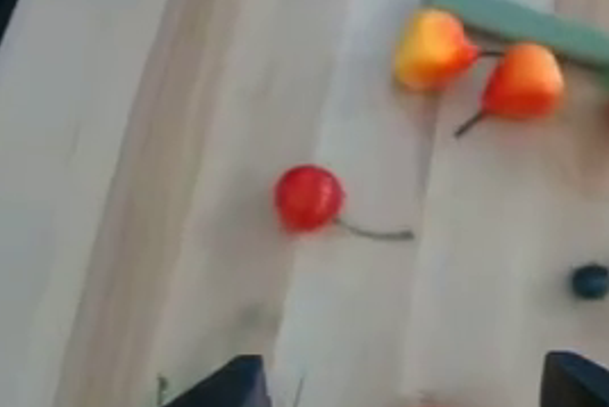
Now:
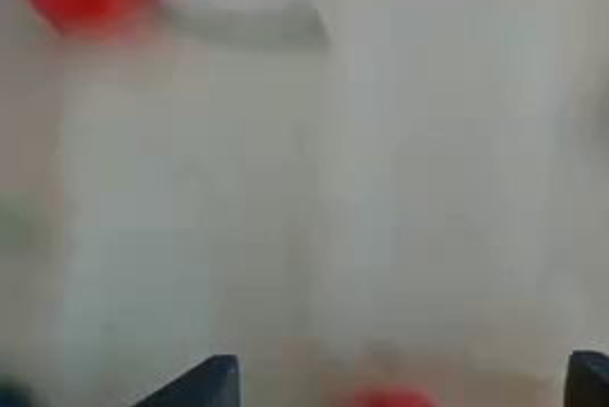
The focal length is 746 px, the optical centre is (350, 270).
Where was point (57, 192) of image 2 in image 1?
[279, 302]
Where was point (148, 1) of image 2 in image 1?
[335, 220]
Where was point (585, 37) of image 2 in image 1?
[543, 251]
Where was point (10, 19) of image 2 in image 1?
[263, 217]
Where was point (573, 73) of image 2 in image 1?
[535, 268]
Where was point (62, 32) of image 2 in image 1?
[287, 226]
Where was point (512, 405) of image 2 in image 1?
out of view
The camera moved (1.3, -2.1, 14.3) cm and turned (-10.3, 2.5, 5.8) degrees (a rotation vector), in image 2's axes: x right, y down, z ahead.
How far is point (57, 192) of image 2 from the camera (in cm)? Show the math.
Match in image 1: (279, 302)
Lens distortion: small
Corrected for the turn = (279, 302) rotated by (10.3, -2.5, -5.8) degrees = (242, 176)
Shift in x = 242 - 57 = 185 px
Pixels from centre = 242 - 350 = -108 px
Depth = (focal length * move right - pixels from centre * move ahead) / shift = (746 * 1.3 - (-108) * 14.3) / 185 = (969.8 - (-1544.4)) / 185 = 2514.2 / 185 = 13.6 cm
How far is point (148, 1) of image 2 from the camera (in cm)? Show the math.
Match in image 1: (335, 220)
Lens distortion: small
Corrected for the turn = (335, 220) rotated by (10.3, -2.5, -5.8) degrees = (289, 86)
Shift in x = 289 - 148 = 141 px
Pixels from centre = 289 - 350 = -61 px
Depth = (focal length * move right - pixels from centre * move ahead) / shift = (746 * 1.3 - (-61) * 14.3) / 141 = (969.8 - (-872.3)) / 141 = 1842.1 / 141 = 13.1 cm
